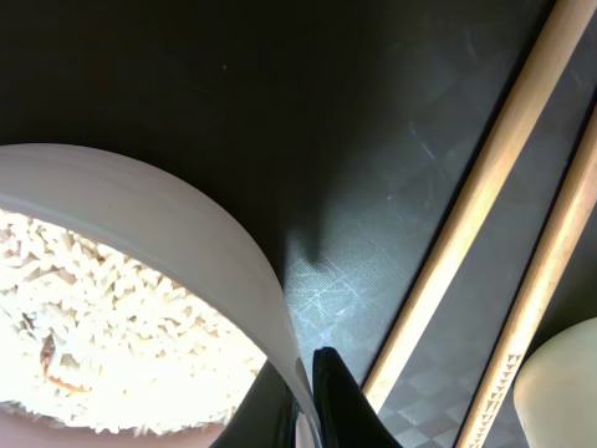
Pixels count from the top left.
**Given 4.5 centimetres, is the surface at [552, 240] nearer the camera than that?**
no

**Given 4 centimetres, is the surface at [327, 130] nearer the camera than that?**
no

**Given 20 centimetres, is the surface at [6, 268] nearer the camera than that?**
yes

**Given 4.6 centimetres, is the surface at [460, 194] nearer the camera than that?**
no

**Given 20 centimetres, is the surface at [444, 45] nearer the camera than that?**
yes

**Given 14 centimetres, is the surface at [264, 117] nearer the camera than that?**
yes

